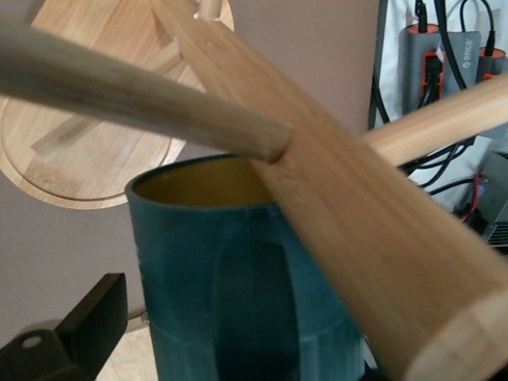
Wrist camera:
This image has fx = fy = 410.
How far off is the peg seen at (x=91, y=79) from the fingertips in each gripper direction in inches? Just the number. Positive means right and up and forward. (-0.6, +3.2, -4.0)
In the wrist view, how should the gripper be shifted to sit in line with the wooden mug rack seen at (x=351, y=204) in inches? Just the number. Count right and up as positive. (+1.0, +2.4)
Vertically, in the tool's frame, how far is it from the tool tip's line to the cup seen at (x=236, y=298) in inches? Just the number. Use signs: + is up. +1.2
